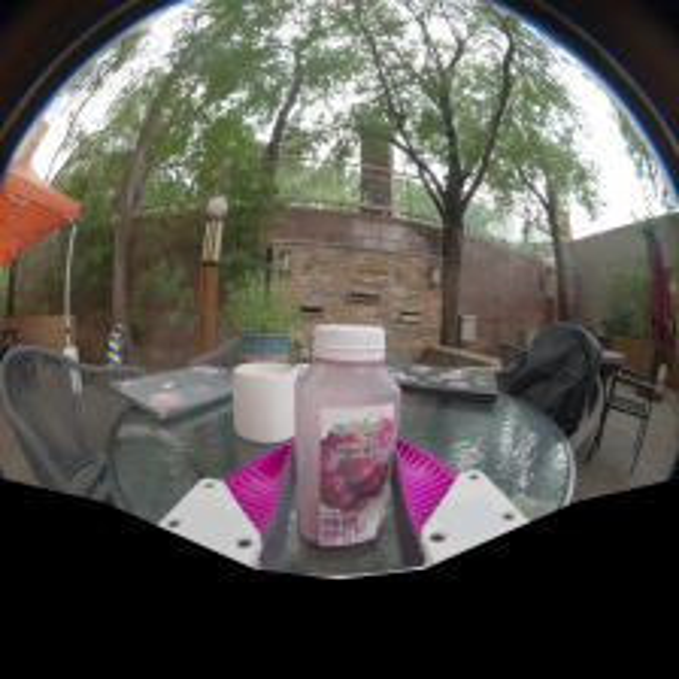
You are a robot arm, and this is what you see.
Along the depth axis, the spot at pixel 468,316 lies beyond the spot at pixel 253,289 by 3.30 metres.
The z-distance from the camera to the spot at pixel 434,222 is 3.86 metres.
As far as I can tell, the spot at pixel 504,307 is 4.14 metres from the camera.
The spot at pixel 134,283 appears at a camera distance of 2.76 metres.
